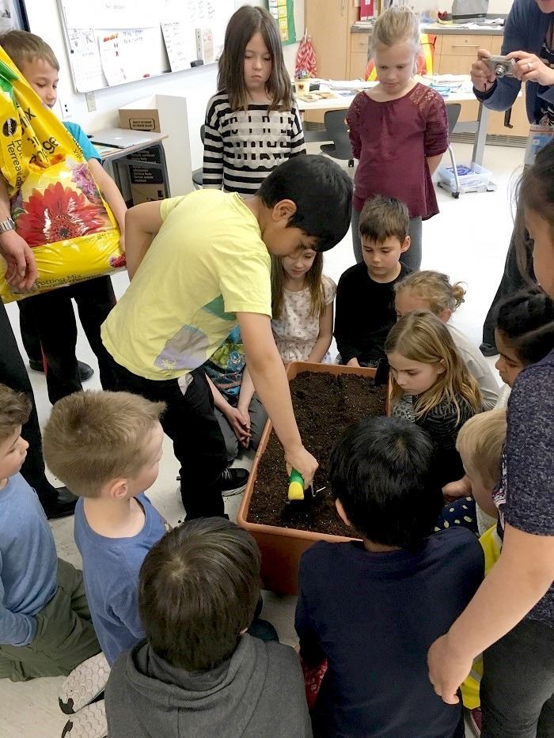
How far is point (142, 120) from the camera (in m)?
4.098
